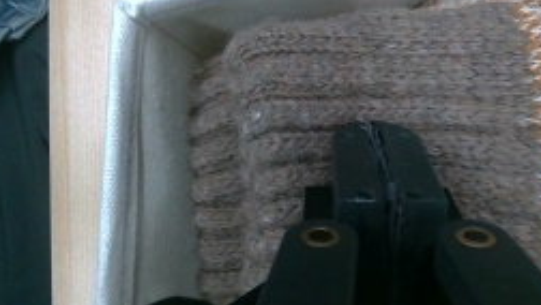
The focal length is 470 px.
Is the spot at (194, 33) nearer to the camera than the spot at (31, 24), or the other way round?

The spot at (194, 33)

From where the camera sits, does the spot at (280, 278) lie nearer than the spot at (106, 267)?

Yes

What depth does the camera see the brown knitted sock located at (361, 89) at?

0.109 m

